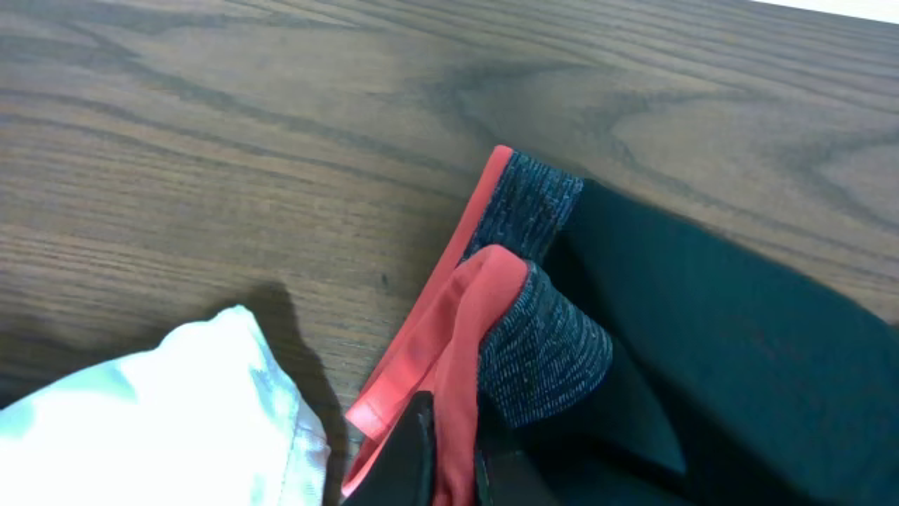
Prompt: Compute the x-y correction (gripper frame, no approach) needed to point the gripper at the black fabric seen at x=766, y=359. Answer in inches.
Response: right 6.0 and down 2.7

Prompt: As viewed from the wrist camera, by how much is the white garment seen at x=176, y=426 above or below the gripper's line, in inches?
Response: down 2.3

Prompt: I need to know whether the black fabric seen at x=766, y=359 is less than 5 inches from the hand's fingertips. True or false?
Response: false

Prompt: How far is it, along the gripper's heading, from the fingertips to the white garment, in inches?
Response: 2.0

